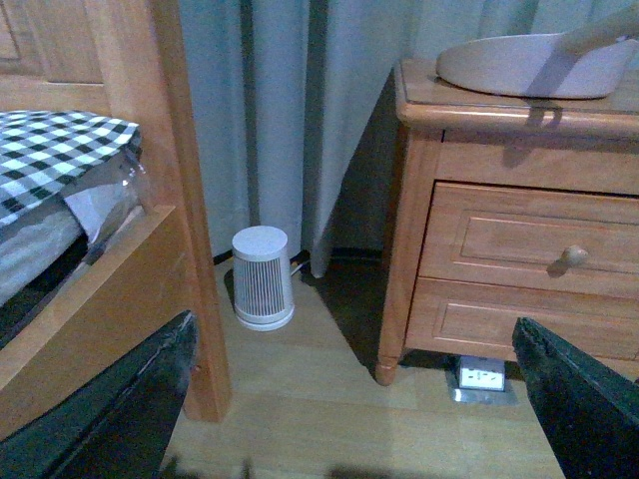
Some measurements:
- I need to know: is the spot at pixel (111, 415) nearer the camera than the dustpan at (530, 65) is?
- Yep.
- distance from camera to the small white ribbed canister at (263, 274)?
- 31.6 inches from the camera.
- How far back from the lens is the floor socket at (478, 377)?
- The camera is 26.7 inches from the floor socket at (478, 377).
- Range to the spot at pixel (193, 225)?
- It's 17.9 inches away.
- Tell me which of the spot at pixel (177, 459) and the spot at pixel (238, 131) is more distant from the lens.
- I'd go with the spot at pixel (238, 131).
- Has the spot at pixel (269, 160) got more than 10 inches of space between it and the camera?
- Yep.
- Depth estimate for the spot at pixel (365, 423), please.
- Its depth is about 26.1 inches.
